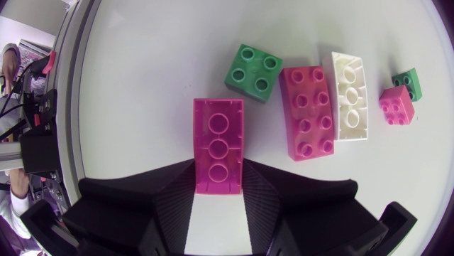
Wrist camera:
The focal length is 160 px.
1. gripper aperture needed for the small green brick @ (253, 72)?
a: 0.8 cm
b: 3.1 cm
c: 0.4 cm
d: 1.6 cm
b
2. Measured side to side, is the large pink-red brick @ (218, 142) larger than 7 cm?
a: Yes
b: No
b
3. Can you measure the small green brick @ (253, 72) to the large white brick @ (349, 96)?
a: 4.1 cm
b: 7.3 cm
b
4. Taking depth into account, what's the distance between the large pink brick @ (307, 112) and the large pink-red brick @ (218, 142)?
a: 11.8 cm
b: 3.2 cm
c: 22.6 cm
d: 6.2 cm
d
